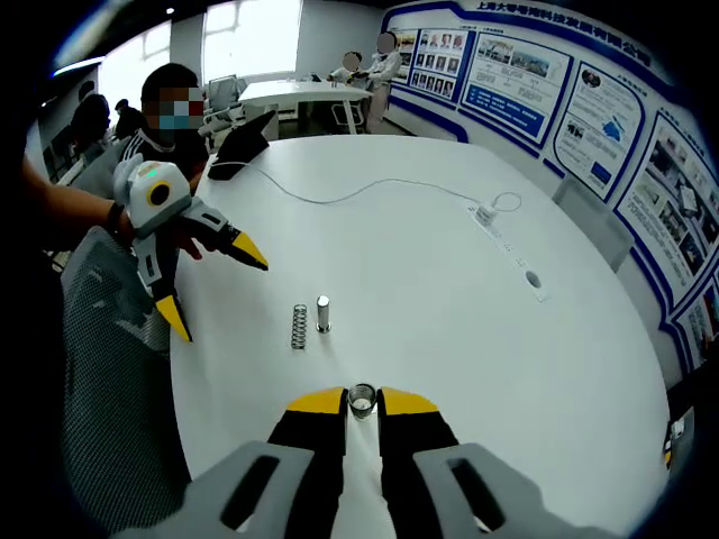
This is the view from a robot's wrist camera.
I'd like the distance from the camera to point (x=231, y=396). Roughly is fine.
0.20 m
Point (x=399, y=325) — depth? Roughly is fine.
0.28 m
Depth to point (x=209, y=363), please. Roughly is fine.
0.22 m
